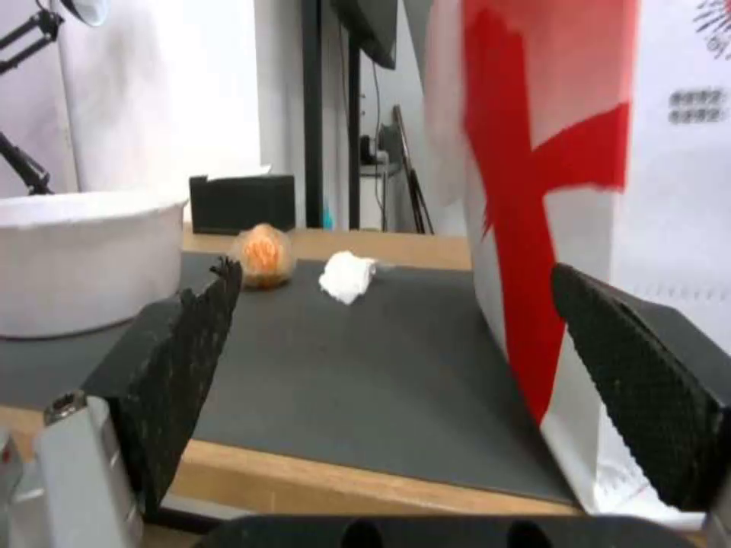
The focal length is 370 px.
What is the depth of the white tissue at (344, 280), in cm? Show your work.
True span ~ 6.2 cm
Edge pixels: (336, 299), (355, 256)
Span in pixels = sqrt((355 - 336)**2 + (299 - 256)**2) = 47 px
Depth = focal length * true span / span in pixels = 370 * 6.2 / 47 = 48.8 cm
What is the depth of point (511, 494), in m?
0.209
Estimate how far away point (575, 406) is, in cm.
19.6
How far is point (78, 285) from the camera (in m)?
0.362
